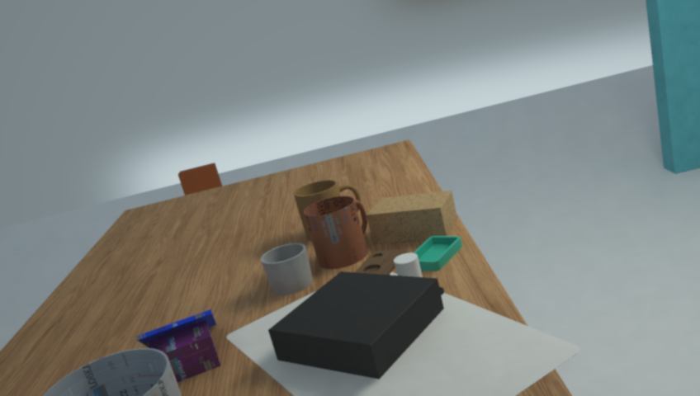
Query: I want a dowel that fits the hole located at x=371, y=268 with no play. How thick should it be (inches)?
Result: 1.2
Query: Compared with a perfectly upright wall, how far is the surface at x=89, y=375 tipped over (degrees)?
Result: 0
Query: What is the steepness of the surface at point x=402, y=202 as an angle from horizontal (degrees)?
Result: 0
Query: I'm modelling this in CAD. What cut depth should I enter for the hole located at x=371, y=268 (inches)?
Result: 0.3
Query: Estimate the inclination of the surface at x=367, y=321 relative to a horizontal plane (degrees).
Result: 0
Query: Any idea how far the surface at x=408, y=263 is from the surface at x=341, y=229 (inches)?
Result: 6.8
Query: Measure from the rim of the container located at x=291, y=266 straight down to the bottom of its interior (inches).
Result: 2.3
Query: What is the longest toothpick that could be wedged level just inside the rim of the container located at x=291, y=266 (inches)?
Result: 2.8
